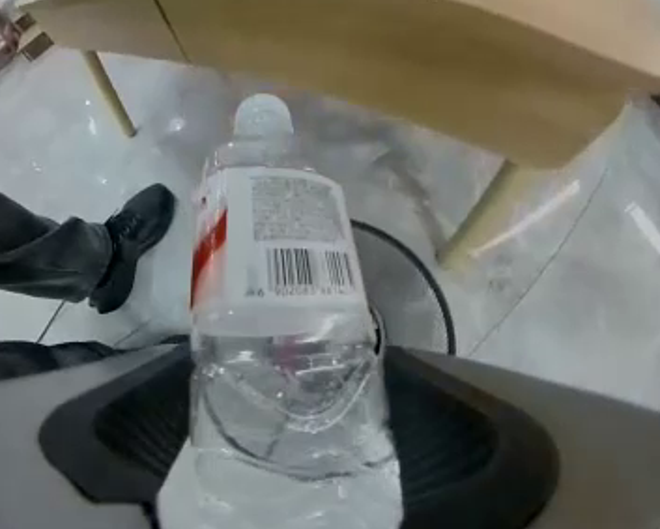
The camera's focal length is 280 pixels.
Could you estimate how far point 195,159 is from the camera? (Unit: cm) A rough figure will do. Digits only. 59
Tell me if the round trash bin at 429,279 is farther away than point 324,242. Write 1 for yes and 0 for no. 1
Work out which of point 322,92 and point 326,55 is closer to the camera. point 326,55
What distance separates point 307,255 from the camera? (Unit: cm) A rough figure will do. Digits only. 9
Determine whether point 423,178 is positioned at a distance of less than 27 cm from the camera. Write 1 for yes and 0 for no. 0
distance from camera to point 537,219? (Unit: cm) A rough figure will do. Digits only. 56
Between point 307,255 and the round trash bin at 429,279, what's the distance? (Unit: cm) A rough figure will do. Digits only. 20
